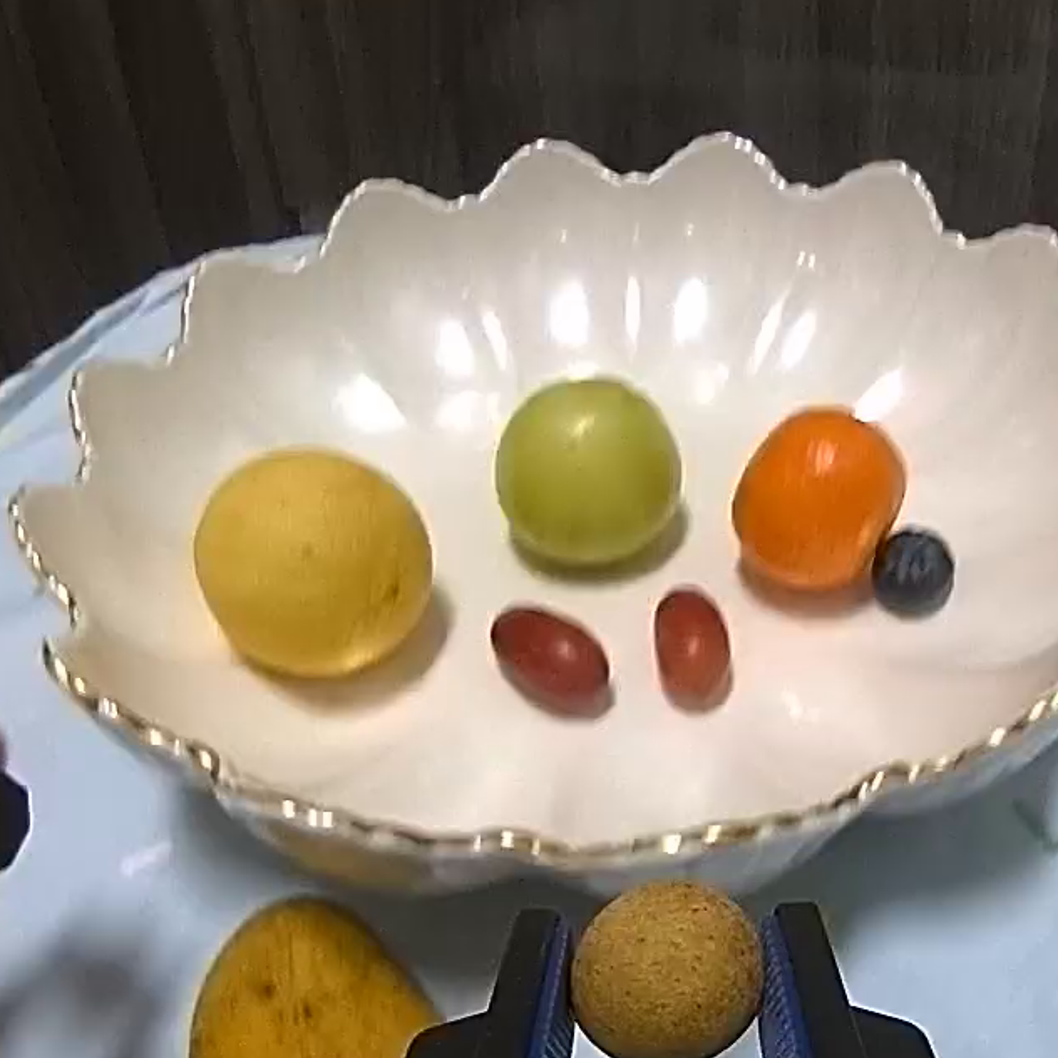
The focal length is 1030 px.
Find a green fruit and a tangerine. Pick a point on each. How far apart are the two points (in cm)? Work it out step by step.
Green fruit: pixel (586, 452), depth ≈ 24.6 cm
Tangerine: pixel (819, 491), depth ≈ 23.4 cm
Difference in the image plane ≈ 5.6 cm
Depth difference = 24.6 - 23.4 = 1.2 cm
Distance = √(difference in the image plane² + depth difference²) = √(5.6² + 1.2²) = 5.7 cm
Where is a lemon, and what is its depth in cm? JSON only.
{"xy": [308, 551], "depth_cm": 21.2}
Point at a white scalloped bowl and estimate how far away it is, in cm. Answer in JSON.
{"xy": [745, 295], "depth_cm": 32.3}
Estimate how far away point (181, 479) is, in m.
0.263
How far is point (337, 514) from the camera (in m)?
0.215
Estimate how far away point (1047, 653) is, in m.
0.194
